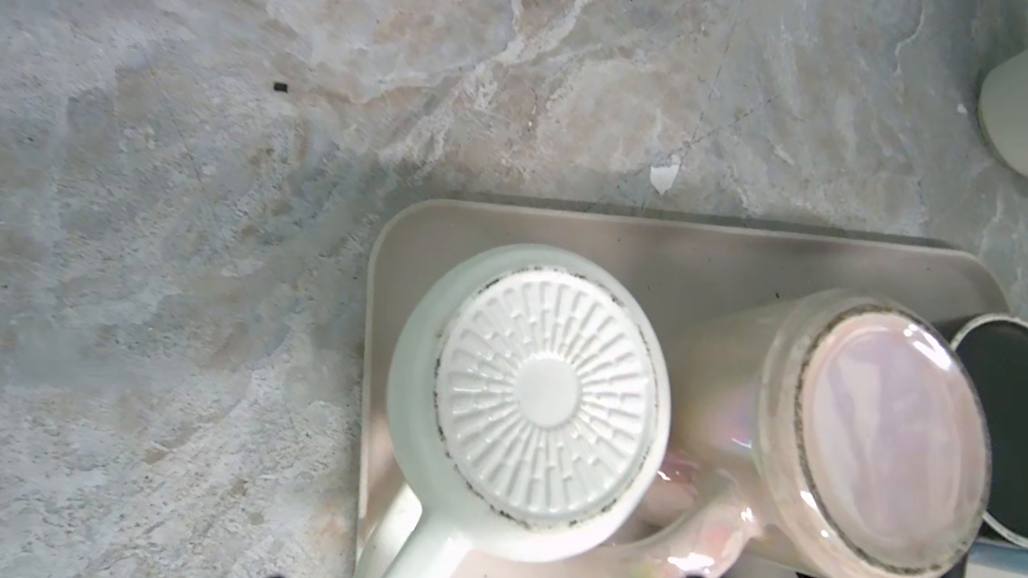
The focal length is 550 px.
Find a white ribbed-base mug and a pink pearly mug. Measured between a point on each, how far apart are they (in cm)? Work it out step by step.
White ribbed-base mug: pixel (544, 395), depth ≈ 16.8 cm
Pink pearly mug: pixel (884, 430), depth ≈ 16.8 cm
Difference in the image plane ≈ 10.6 cm
Depth difference = 16.8 − 16.8 = 0.0 cm
Distance = √(difference in the image plane² + depth difference²) = √(10.6² + 0.0²) = 10.6 cm
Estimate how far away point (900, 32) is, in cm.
38.2
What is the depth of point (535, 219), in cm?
27.9
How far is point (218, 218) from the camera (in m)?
0.240
